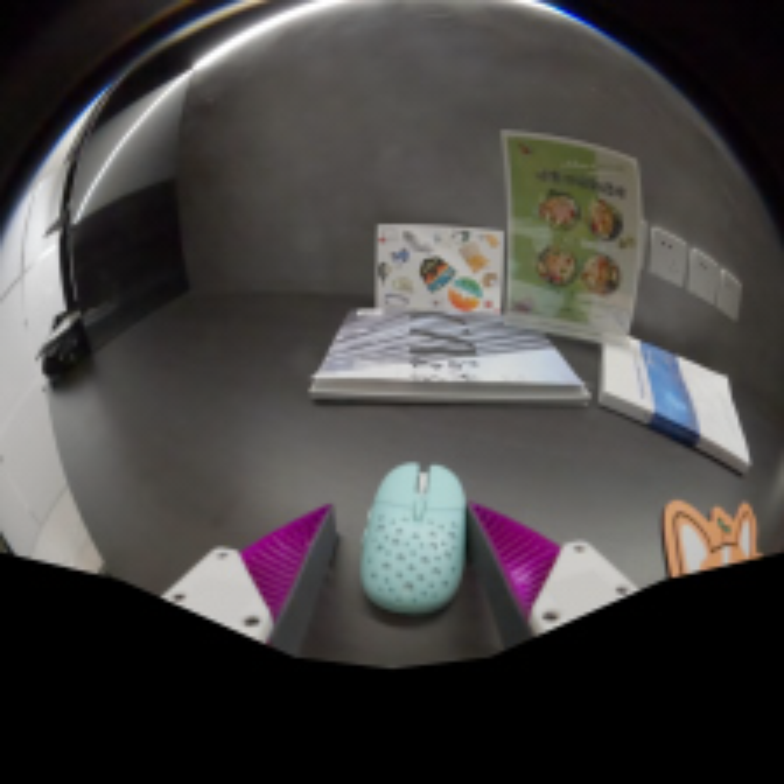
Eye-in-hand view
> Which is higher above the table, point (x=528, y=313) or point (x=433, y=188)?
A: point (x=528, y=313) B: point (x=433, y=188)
B: point (x=433, y=188)
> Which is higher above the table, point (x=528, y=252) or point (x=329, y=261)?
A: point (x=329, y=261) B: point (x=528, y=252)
B: point (x=528, y=252)
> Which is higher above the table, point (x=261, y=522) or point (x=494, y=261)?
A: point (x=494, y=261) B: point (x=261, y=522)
A: point (x=494, y=261)
